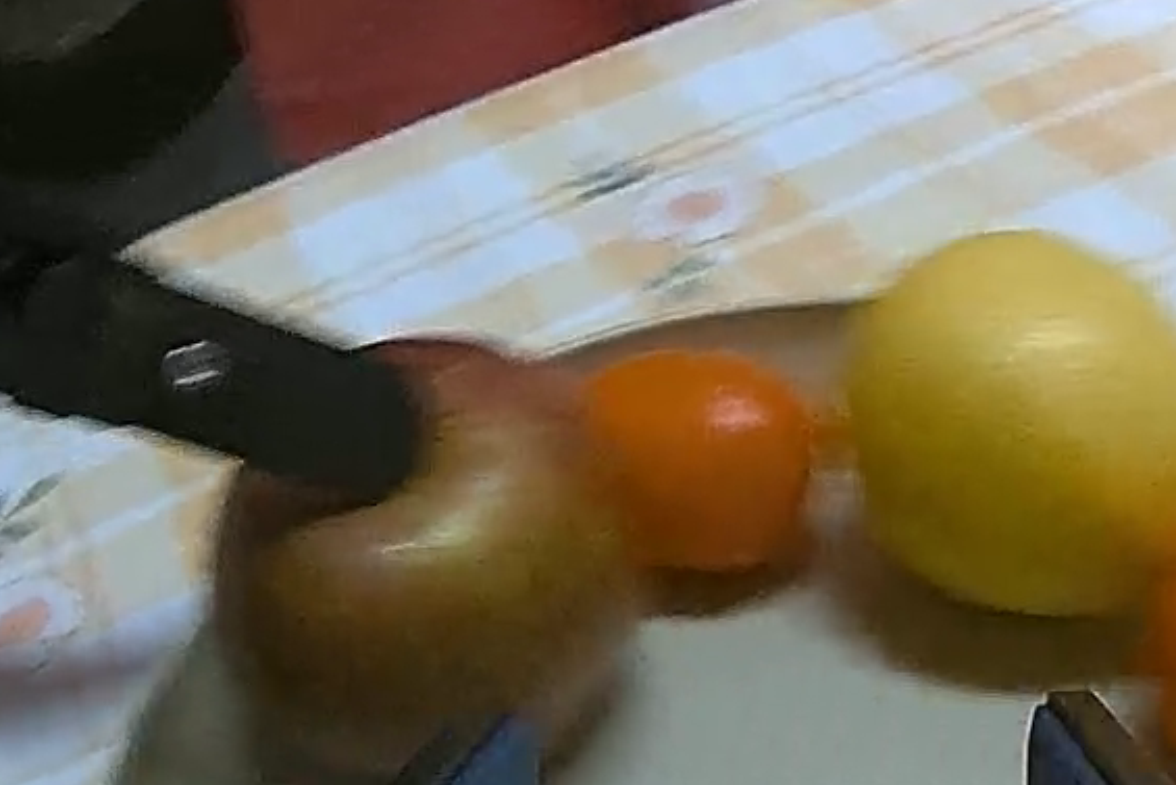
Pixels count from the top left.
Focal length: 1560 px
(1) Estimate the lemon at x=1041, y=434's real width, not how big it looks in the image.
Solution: About 6 cm across.
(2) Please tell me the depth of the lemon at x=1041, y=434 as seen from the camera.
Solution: That's 21 cm.
